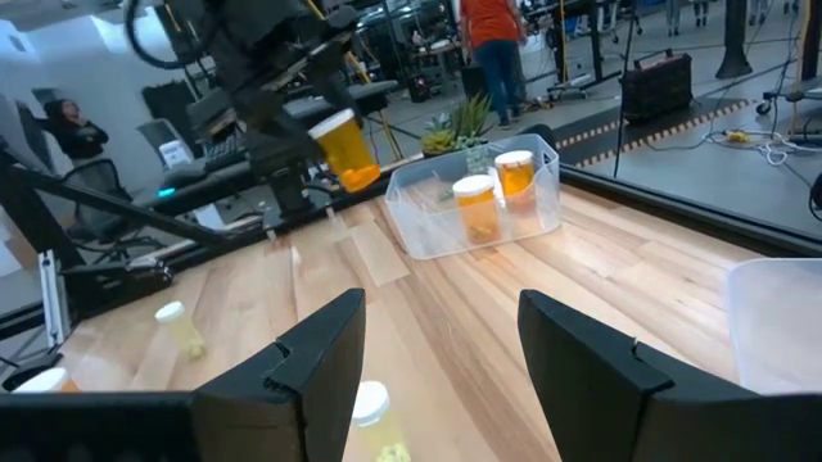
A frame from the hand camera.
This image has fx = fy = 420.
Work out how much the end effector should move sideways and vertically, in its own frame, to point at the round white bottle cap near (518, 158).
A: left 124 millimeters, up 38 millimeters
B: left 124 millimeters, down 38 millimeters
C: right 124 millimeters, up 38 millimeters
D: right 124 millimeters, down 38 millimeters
D
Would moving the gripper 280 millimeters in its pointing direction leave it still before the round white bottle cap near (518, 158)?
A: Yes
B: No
A
